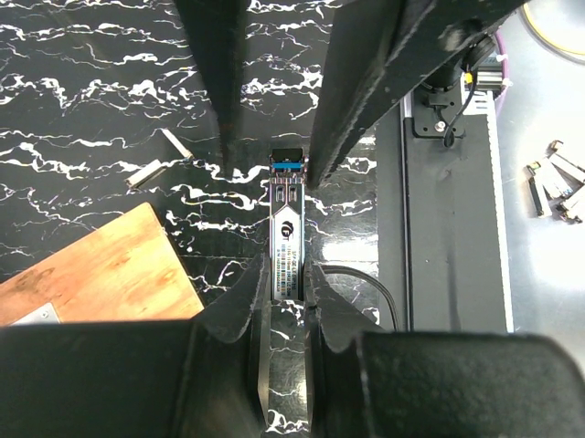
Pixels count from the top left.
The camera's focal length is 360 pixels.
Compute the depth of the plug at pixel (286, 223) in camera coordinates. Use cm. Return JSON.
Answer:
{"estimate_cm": 13.8}
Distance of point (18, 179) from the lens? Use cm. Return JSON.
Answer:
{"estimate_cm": 51.7}
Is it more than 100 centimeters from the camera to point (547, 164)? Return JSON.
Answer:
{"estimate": false}
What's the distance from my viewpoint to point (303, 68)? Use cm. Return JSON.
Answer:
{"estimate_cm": 53.5}
